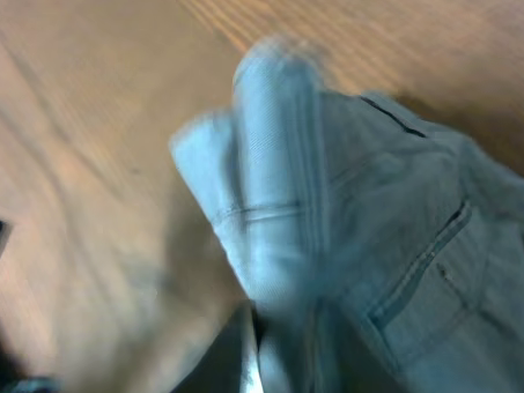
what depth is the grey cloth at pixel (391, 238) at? Approximately 240 millimetres
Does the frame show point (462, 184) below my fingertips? No
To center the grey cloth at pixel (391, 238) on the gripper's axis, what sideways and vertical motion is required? Right by 68 millimetres / down by 57 millimetres
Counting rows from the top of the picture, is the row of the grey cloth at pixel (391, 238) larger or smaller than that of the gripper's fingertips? Smaller
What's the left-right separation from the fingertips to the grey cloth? Right by 68 millimetres
